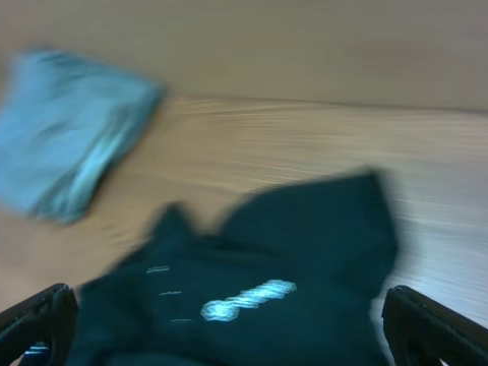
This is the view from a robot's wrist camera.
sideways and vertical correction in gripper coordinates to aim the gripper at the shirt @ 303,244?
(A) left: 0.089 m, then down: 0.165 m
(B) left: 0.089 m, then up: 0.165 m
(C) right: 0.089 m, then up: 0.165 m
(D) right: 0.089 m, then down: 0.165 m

D

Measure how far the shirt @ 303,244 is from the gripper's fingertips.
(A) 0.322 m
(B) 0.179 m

A

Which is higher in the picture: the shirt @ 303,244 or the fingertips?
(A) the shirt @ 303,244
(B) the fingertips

A

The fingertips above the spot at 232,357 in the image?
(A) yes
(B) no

A

